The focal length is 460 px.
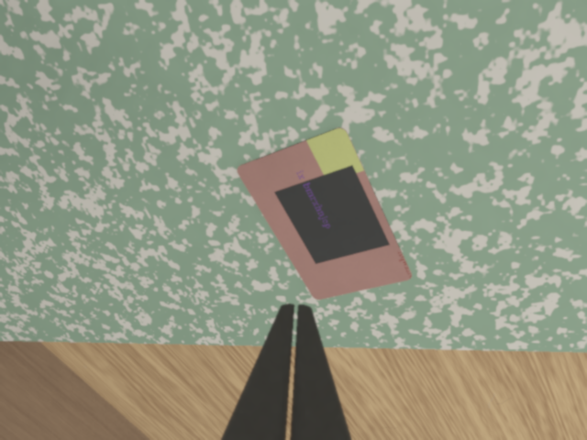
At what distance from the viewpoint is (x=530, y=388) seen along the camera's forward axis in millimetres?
254

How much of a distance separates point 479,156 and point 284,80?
0.083 meters

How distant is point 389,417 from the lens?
0.969 ft

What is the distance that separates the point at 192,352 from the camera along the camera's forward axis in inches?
11.71

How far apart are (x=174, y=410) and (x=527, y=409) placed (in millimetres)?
240

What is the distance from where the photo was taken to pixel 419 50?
0.539 feet

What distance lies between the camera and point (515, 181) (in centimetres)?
18.5

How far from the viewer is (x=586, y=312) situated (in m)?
0.215

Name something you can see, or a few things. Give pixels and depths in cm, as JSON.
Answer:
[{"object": "card", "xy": [326, 215], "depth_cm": 21.2}]

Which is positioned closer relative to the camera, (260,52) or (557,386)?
(260,52)

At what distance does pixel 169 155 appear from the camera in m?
0.211

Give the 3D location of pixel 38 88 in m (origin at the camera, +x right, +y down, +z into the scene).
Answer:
(-0.114, -0.059, 0.205)

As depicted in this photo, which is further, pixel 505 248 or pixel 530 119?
pixel 505 248

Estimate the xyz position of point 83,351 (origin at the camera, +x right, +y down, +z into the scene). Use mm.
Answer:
(-148, 93, 322)

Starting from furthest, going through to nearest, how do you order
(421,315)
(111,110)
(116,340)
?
(116,340) → (421,315) → (111,110)

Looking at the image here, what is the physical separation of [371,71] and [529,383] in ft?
0.639

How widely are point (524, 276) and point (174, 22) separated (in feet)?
0.611

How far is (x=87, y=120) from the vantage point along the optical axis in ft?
0.687
